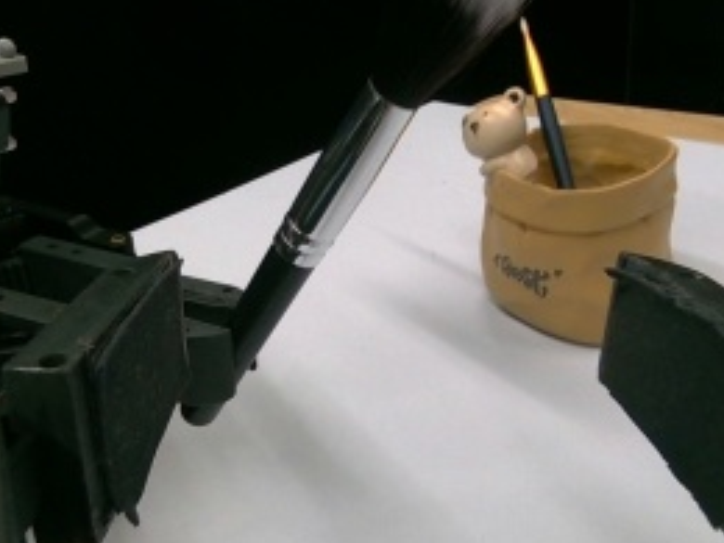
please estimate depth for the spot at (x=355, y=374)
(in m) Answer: 0.284 metres.
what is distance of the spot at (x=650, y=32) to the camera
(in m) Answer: 1.287 metres.
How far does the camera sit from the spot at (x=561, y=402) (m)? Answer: 0.244 metres.
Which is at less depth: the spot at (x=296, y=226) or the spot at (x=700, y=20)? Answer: The spot at (x=296, y=226).
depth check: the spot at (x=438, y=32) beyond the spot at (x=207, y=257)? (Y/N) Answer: N.
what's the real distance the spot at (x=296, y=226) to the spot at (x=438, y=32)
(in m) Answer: 0.052 metres.
